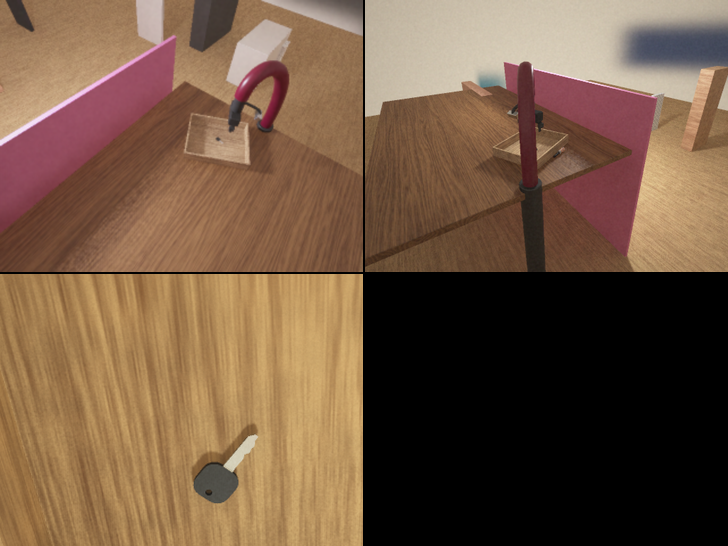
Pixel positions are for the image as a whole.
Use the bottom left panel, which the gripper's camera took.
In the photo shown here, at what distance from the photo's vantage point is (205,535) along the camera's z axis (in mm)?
258

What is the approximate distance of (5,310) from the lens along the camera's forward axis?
22.2 cm

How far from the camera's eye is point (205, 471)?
0.24 metres

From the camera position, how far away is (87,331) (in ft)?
0.73

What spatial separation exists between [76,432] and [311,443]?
0.13 meters

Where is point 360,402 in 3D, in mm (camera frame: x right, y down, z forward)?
(92, -4, 222)

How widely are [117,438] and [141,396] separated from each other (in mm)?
28

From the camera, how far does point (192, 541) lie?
0.854ft

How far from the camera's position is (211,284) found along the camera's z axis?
210mm

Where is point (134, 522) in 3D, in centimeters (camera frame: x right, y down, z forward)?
(-2.7, 6.6, 25.8)

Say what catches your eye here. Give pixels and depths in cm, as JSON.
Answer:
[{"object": "key", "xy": [222, 474], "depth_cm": 24.0}, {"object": "tray", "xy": [201, 361], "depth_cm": 22.2}]

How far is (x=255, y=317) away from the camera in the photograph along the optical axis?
21.3cm

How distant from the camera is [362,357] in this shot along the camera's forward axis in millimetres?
215
